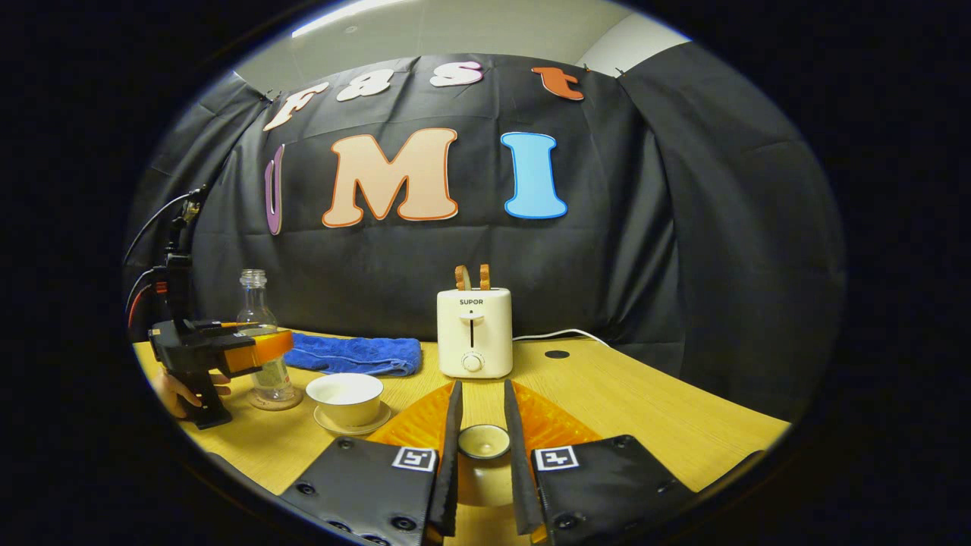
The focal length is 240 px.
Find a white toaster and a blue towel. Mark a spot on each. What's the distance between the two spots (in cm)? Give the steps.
White toaster: at (473, 309), depth ~ 38.7 cm
Blue towel: at (331, 355), depth ~ 40.1 cm
Offset in the image plane ~ 31.8 cm
Depth offset = 40.1 - 38.7 = 1.4 cm
Total distance = sqrt(offset in the image plane**2 + depth offset**2) = sqrt(31.8**2 + 1.4**2) = 31.8 cm
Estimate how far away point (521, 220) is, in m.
0.618
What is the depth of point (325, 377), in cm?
23.1
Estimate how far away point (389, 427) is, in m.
0.080
